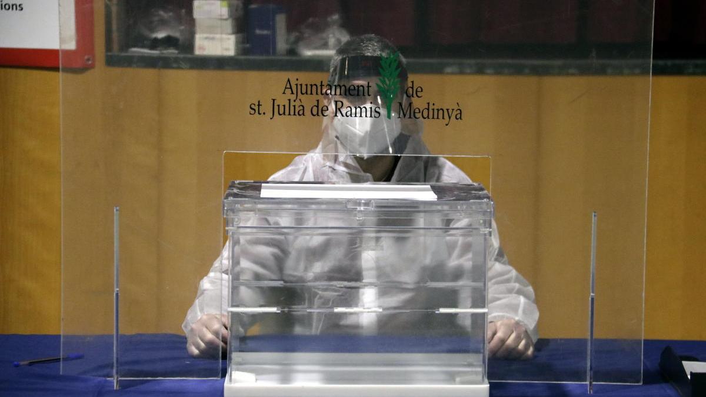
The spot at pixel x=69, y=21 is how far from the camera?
8.2 feet.
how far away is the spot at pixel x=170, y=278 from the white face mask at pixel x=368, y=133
1.6 feet.
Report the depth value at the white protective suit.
8.4 feet.
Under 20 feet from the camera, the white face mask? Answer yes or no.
Yes.
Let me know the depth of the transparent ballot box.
7.9 feet.
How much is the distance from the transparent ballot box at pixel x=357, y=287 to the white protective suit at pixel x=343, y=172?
0.9 feet.
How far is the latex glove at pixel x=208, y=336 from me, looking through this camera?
8.4 feet.
